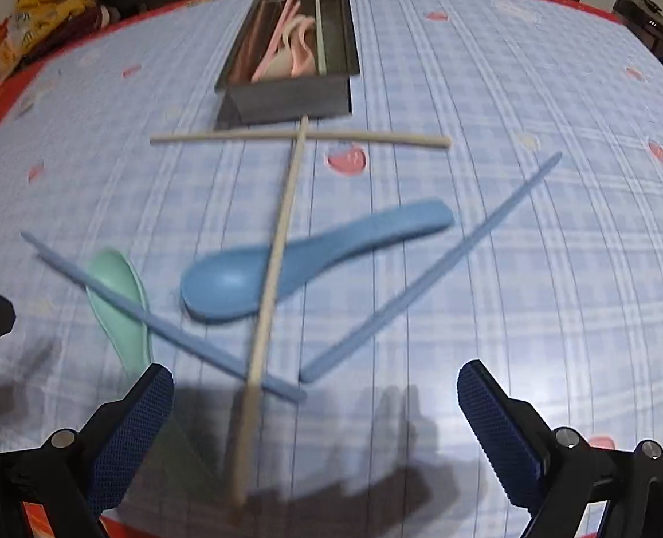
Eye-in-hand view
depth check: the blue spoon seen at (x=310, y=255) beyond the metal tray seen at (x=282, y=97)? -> no
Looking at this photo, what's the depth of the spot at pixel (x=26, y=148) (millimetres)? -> about 289 millimetres
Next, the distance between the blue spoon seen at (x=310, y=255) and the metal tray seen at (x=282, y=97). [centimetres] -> about 12.0 centimetres
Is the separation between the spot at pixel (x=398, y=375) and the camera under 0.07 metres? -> no
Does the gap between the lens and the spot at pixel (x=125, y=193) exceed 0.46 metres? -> no
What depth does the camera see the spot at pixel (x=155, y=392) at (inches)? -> about 3.6 inches
